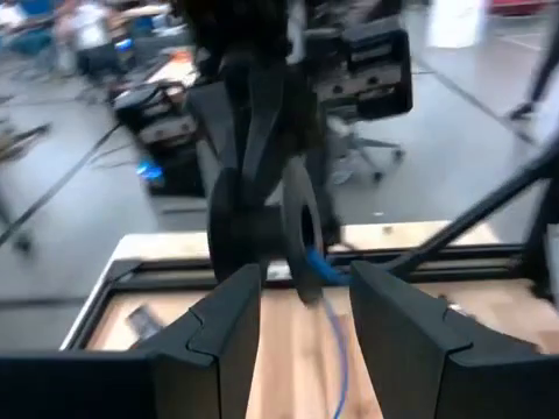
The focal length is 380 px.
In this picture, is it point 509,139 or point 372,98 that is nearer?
point 372,98

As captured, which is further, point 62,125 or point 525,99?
point 62,125

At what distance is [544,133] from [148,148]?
3.369m

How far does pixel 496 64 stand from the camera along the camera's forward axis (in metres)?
4.449

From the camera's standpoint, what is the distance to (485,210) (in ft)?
1.838

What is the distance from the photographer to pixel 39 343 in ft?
5.113

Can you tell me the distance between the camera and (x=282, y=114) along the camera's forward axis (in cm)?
19.5

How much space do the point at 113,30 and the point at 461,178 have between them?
3725 millimetres

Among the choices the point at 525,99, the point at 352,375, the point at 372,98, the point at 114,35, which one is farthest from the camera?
the point at 114,35

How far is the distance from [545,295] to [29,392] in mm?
719

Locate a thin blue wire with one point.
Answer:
[342, 353]

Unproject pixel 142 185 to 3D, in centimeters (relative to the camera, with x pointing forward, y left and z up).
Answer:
(270.3, 99.1, 17.2)

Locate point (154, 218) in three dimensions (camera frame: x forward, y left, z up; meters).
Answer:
(2.331, 0.782, -0.054)

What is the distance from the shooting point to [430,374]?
0.065 metres

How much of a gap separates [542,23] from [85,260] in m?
6.465

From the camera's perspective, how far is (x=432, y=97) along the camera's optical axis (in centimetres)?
374.0

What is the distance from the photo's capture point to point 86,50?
3924 mm

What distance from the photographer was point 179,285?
65.6 cm
